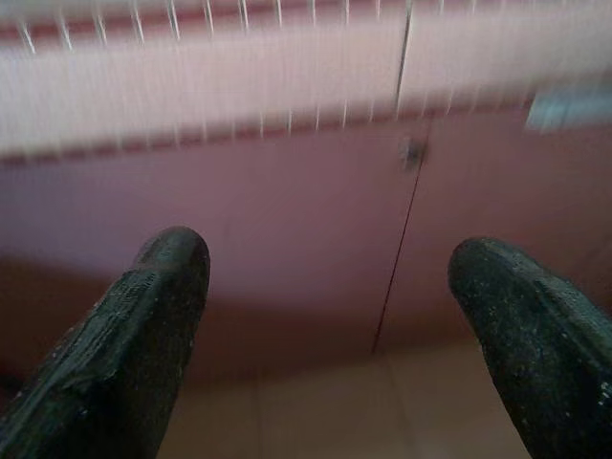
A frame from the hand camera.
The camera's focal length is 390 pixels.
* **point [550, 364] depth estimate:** 0.065m.
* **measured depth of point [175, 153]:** 0.344m.
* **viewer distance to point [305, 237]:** 0.474m.
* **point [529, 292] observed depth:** 0.071m.
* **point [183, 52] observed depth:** 0.231m.
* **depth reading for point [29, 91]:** 0.235m.
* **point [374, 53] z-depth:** 0.248m.
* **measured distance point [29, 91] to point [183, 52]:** 0.098m.
